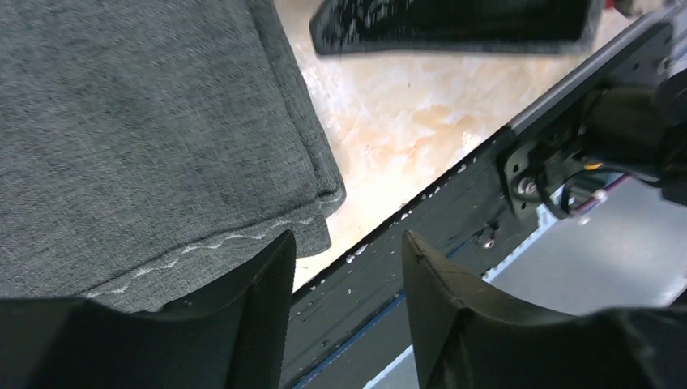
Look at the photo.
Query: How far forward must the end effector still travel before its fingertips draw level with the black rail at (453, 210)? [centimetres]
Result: About 7.5 centimetres.
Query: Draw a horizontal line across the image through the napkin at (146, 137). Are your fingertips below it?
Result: Yes.
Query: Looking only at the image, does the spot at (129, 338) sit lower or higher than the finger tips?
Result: Lower.
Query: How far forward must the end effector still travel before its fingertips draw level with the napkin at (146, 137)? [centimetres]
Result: About 3.1 centimetres.
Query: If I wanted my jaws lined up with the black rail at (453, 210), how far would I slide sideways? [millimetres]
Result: Right 76 millimetres.
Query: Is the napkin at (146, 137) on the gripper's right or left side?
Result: Left.
